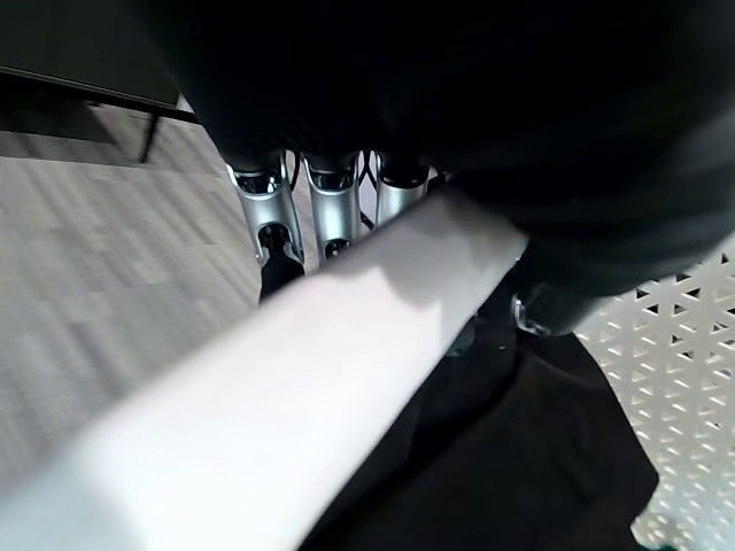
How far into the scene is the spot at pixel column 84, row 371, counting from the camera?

Roughly 0.694 meters.

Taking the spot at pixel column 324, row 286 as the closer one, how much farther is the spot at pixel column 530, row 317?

Roughly 0.032 meters.

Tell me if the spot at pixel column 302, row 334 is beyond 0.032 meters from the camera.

Yes.

